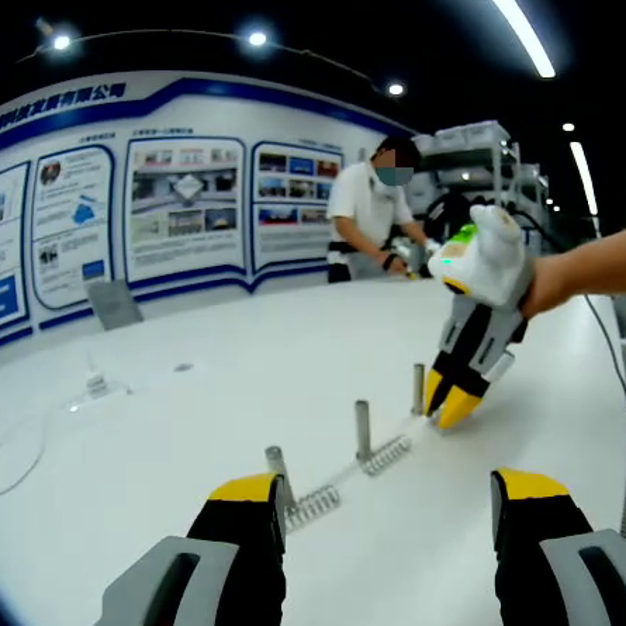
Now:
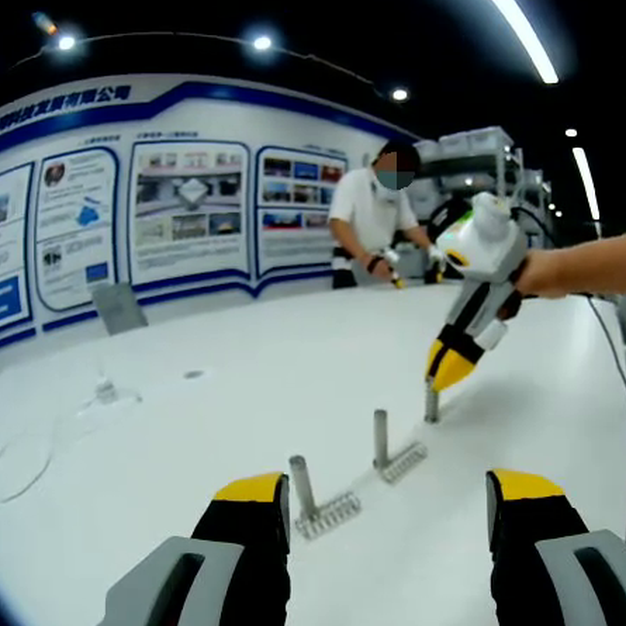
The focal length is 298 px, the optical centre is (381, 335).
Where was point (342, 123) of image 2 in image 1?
[338, 117]
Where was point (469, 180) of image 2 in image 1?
[465, 175]
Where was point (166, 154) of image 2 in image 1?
[162, 150]
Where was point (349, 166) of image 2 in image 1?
[345, 161]
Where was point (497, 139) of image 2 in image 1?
[493, 133]
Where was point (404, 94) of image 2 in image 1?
[400, 89]
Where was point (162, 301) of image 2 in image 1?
[158, 298]
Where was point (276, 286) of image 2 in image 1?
[272, 281]
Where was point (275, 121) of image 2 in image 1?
[270, 117]
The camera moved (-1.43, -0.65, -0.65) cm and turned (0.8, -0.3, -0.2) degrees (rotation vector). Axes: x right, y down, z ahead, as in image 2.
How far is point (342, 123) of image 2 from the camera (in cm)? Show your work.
Match in image 1: (338, 117)
Lens distortion: too large to triangulate
Estimated depth ≈ 233.4 cm
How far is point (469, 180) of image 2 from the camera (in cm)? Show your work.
Match in image 1: (465, 175)
Lens distortion: too large to triangulate
Estimated depth ≈ 265.3 cm
